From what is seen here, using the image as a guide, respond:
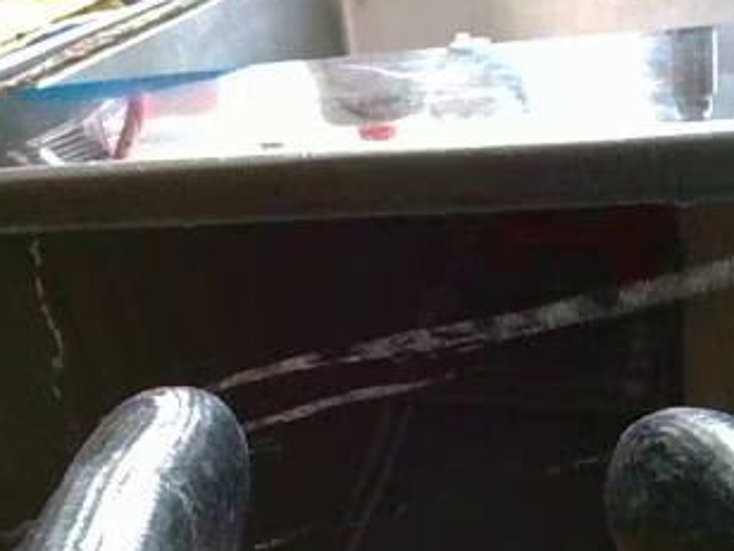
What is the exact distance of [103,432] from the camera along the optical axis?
0.290 ft

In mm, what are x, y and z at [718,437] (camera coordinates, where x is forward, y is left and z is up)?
(84, -31, -14)

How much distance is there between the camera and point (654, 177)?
0.170 meters

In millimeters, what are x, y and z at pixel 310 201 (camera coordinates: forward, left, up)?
(186, 10, 14)

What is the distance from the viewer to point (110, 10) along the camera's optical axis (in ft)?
1.456

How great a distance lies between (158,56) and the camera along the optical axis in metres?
0.428

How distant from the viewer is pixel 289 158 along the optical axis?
18.7cm

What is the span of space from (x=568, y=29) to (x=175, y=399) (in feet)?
1.953

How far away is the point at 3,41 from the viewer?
385 mm

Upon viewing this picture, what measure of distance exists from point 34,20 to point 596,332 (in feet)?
1.041

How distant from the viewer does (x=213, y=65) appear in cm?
47.9

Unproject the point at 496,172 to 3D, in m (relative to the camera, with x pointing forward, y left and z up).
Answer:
(0.176, -0.024, 0.018)

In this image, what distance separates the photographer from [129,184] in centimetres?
19.6

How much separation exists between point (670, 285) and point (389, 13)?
0.525 m

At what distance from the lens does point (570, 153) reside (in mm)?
172
